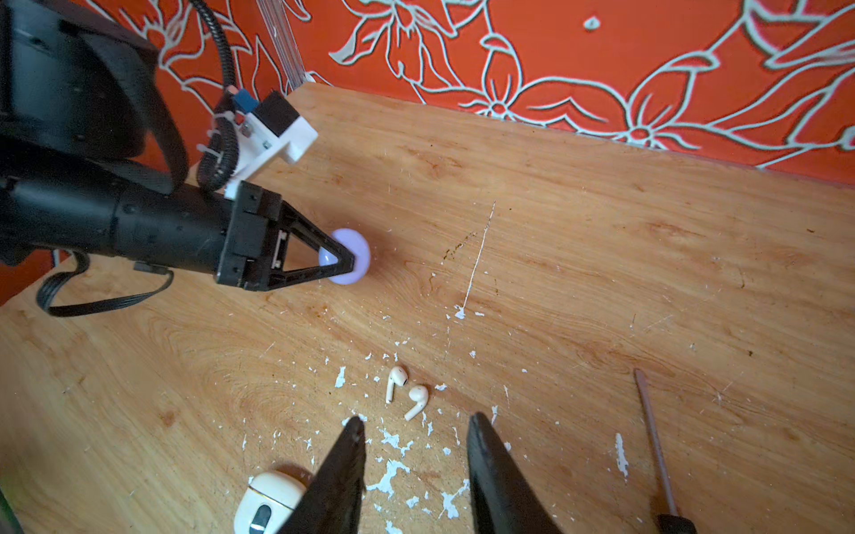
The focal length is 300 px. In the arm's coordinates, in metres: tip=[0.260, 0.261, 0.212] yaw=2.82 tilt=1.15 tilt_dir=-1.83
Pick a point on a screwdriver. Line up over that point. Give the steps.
Screwdriver: at (659, 452)
Going straight down, the gripper lands at: (448, 483)
Gap right in the picture ≈ 0.172 m
Gap up in the picture ≈ 0.015 m
Picture right, in the arm's axes = (cos(yaw), sin(yaw)) = (cos(2.82), sin(2.82)) = (-0.949, 0.316)
Picture up, in the arm's axes = (-sin(yaw), cos(yaw)) = (-0.316, -0.949)
Move = gap right · picture right + gap up · picture up = 0.172 · (-0.949, 0.316) + 0.015 · (-0.316, -0.949) = (-0.168, 0.040) m
Goal = tip + move = (0.260, 0.261) + (-0.168, 0.040) = (0.092, 0.301) m
Length of the move = √((-0.168)² + 0.040²) = 0.173 m
Lined up already (within 0.02 m)? 0.173 ≥ 0.02, so no
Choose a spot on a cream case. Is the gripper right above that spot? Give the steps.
Cream case: at (271, 501)
Going straight down, the gripper lands at: (448, 483)
Gap right in the picture ≈ -0.137 m
Gap up in the picture ≈ -0.010 m
Picture right, in the arm's axes = (cos(yaw), sin(yaw)) = (cos(2.82), sin(2.82)) = (-0.949, 0.316)
Picture up, in the arm's axes = (-sin(yaw), cos(yaw)) = (-0.316, -0.949)
Move = gap right · picture right + gap up · picture up = -0.137 · (-0.949, 0.316) + (-0.010) · (-0.316, -0.949) = (0.133, -0.034) m
Goal = tip + move = (0.260, 0.261) + (0.133, -0.034) = (0.393, 0.227) m
Length of the move = √(0.133² + (-0.034)²) = 0.137 m
Lined up (within 0.02 m)? 0.137 ≥ 0.02, so no
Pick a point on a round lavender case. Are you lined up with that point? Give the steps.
Round lavender case: at (355, 244)
Going straight down, the gripper lands at: (448, 483)
Gap right in the picture ≈ -0.071 m
Gap up in the picture ≈ 0.169 m
Picture right, in the arm's axes = (cos(yaw), sin(yaw)) = (cos(2.82), sin(2.82)) = (-0.949, 0.316)
Picture up, in the arm's axes = (-sin(yaw), cos(yaw)) = (-0.316, -0.949)
Move = gap right · picture right + gap up · picture up = -0.071 · (-0.949, 0.316) + 0.169 · (-0.316, -0.949) = (0.014, -0.183) m
Goal = tip + move = (0.260, 0.261) + (0.014, -0.183) = (0.274, 0.078) m
Length of the move = √(0.014² + (-0.183)²) = 0.184 m
Lined up (within 0.02 m)? 0.184 ≥ 0.02, so no
